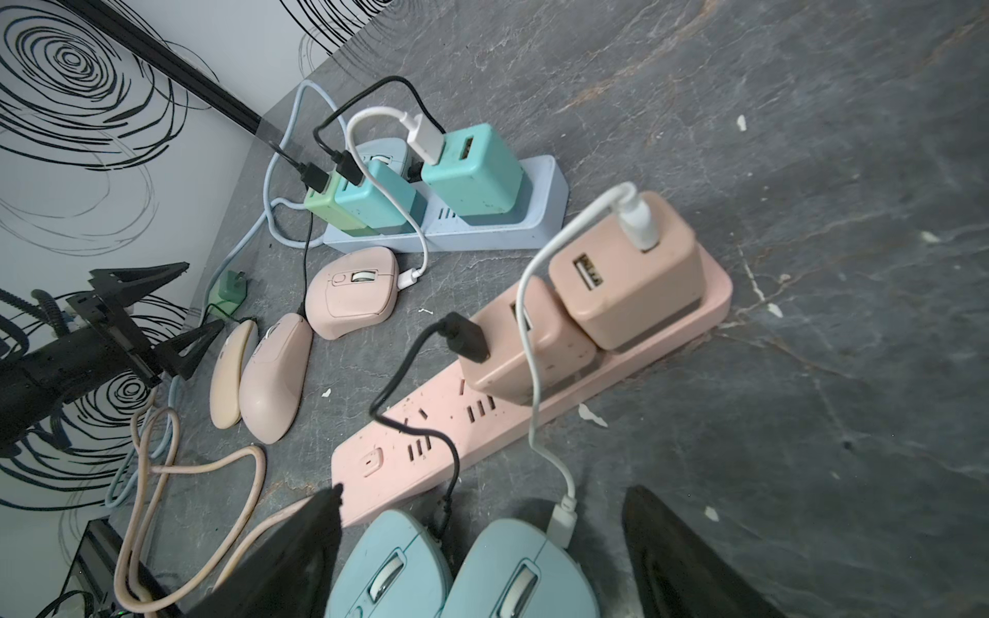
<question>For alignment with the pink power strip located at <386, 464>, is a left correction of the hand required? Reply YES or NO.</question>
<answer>YES</answer>
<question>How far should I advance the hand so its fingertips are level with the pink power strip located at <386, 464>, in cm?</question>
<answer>7.2 centimeters</answer>
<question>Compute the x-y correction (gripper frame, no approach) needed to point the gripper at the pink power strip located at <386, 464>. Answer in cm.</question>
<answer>5.5 centimeters left; 7.0 centimeters down</answer>
